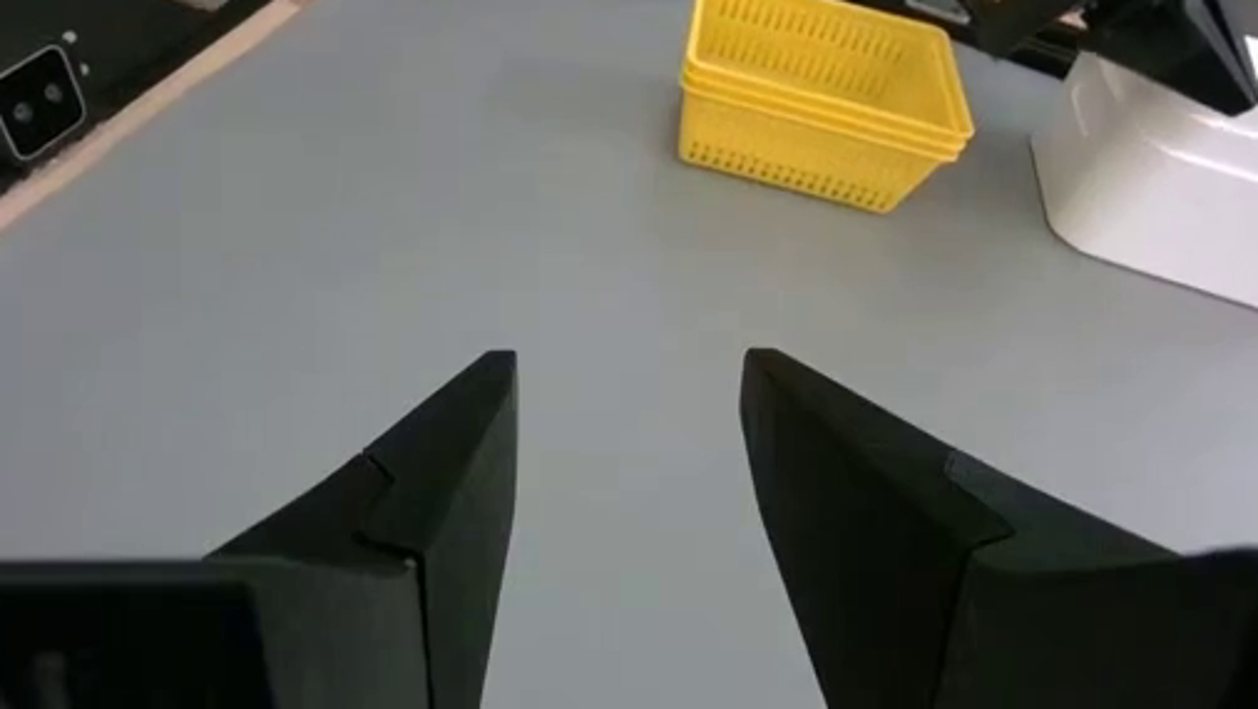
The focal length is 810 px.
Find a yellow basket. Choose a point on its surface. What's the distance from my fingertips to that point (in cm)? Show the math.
Where the fingertips would meet: at (654, 394), depth ≈ 10.9 cm
Yellow basket: at (824, 103), depth ≈ 40.7 cm
Forward = object depth - fingertip depth = 40.7 - 10.9 = 29.8 cm
Right of the fingertips ≈ 11.4 cm
Down from the fingertips ≈ -9.5 cm
Distance = √(forward² + right² + down²) = √(29.8² + 11.4² + (-9.5)²) = 33.3 cm
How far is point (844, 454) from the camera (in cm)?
7.8
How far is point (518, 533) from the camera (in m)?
0.297
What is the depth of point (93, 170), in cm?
38.4
